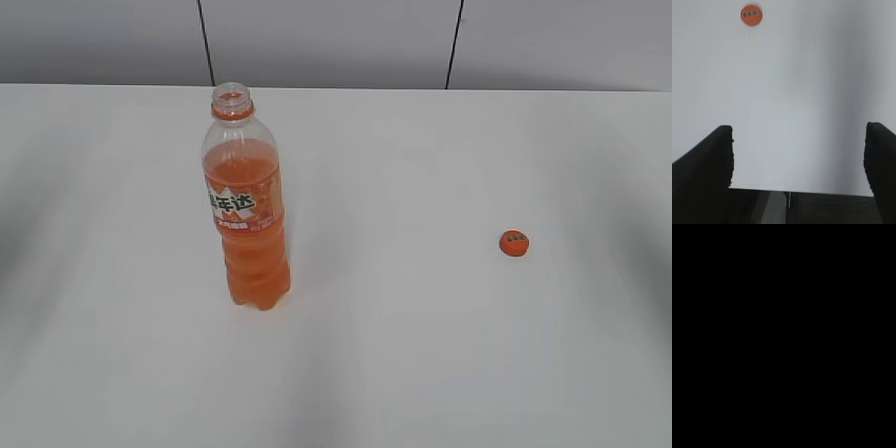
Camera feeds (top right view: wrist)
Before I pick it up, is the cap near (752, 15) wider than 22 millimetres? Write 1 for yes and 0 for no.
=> 1
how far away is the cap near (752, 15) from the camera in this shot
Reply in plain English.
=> Looking through the camera, the cap near (752, 15) is about 15.2 inches away.
